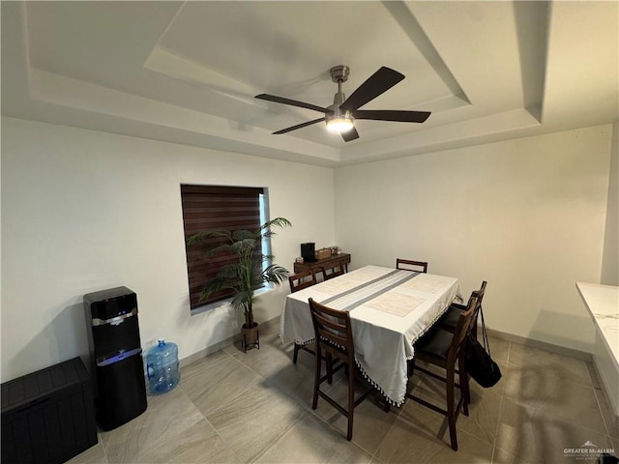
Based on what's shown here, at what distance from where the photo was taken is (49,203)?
1.88 m

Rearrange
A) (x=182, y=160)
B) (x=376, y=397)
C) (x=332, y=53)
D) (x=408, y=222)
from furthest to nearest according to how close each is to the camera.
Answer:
(x=408, y=222)
(x=182, y=160)
(x=376, y=397)
(x=332, y=53)

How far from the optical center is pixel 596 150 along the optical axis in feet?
7.83

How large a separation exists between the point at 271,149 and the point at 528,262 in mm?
3177

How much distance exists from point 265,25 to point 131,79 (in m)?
1.02

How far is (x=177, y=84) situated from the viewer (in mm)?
1770

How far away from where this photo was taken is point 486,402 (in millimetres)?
2037

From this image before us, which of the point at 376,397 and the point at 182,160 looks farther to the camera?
the point at 182,160

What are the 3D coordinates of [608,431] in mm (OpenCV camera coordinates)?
(2074, 1384, 1737)

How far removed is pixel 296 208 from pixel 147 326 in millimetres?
2314

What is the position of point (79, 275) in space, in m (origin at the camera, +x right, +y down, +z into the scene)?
(-1.85, 0.35, 2.02)

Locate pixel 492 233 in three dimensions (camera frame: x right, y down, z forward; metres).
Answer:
(2.18, 0.02, 2.98)

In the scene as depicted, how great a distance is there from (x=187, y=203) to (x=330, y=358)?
2173 millimetres

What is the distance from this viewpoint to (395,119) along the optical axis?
176 cm

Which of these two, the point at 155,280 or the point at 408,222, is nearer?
the point at 155,280

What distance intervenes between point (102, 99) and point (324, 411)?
2.85 m

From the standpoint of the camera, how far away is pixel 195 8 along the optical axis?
1.19 m

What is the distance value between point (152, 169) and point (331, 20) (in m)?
2.01

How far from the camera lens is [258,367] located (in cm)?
258

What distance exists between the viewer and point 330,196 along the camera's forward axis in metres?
4.42

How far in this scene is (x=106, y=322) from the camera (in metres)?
1.84

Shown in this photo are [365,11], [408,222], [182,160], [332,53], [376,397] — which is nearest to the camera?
[365,11]

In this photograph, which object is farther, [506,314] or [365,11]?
[506,314]
